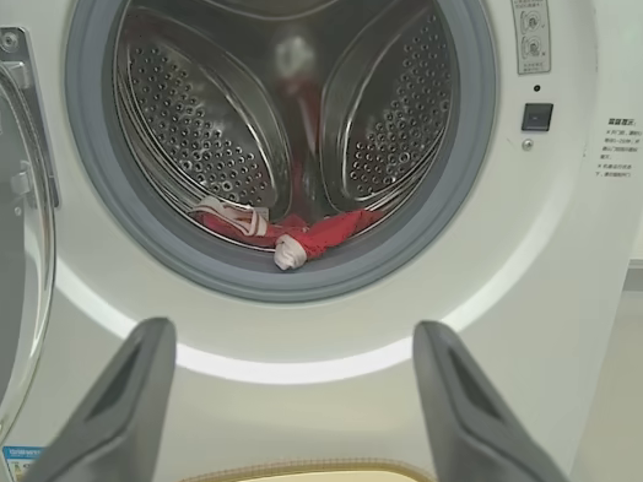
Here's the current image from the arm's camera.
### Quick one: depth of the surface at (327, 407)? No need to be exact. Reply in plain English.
0.56 metres from the camera.

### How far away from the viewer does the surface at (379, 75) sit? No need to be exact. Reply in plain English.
Close to 0.80 metres.

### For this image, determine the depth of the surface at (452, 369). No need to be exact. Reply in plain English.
I'd estimate 0.09 metres.

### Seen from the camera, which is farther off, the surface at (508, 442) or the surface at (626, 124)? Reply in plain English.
The surface at (626, 124), it's more distant.

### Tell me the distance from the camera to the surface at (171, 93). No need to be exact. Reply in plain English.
0.73 metres or so.

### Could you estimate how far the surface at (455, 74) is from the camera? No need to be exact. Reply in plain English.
The depth is 0.47 metres.

